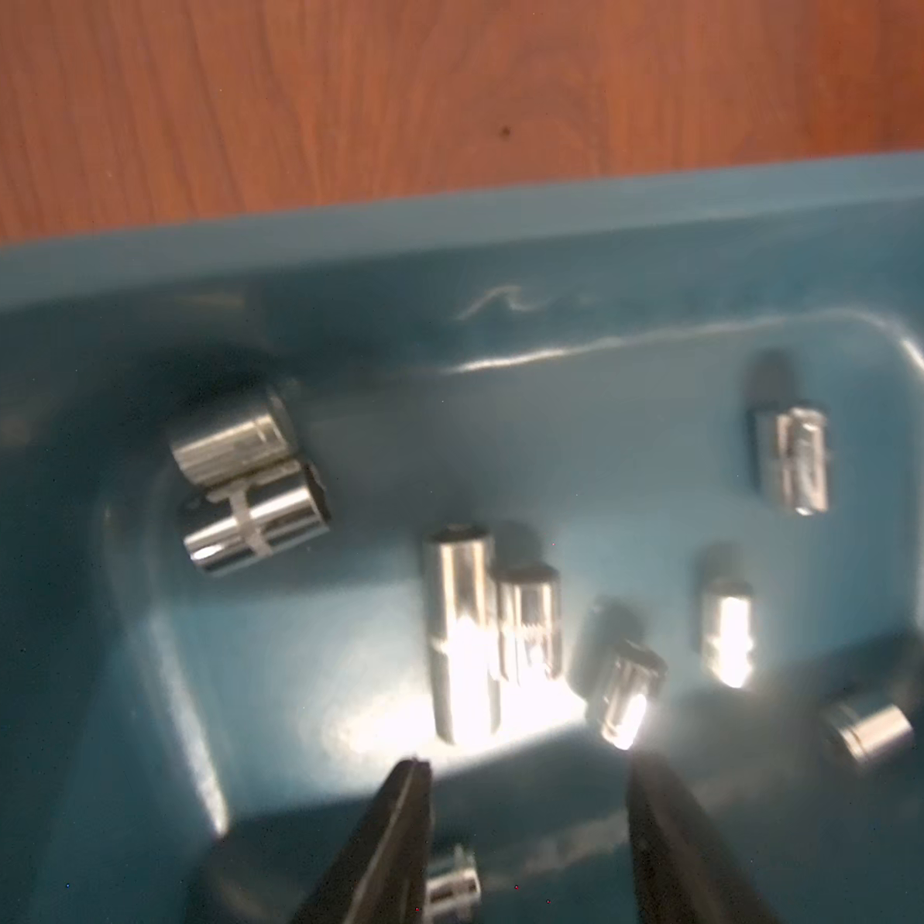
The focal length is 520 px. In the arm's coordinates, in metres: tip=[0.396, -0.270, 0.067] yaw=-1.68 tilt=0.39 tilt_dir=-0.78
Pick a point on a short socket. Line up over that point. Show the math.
Short socket: at (533, 582)
Where the gripper would land: (502, 667)
Offset right in the picture ≈ 0.009 m
Offset up in the picture ≈ 0.020 m
Picture right, in the arm's axes = (cos(yaw), sin(yaw)) = (cos(-1.68), sin(-1.68)) = (-0.109, -0.994)
Picture up, in the arm's axes = (-sin(yaw), cos(yaw)) = (0.994, -0.109)
Move = offset right × picture right + offset up × picture up = 0.009 × (-0.109, -0.994) + 0.020 × (0.994, -0.109) = (0.019, -0.011) m
New position = tip + move = (0.396, -0.270) + (0.019, -0.011) = (0.415, -0.281) m
Length of the move = √(0.019² + (-0.011)²) = 0.022 m
Lined up to begin with (within 0.02 m)? 0.022 ≥ 0.02, so no
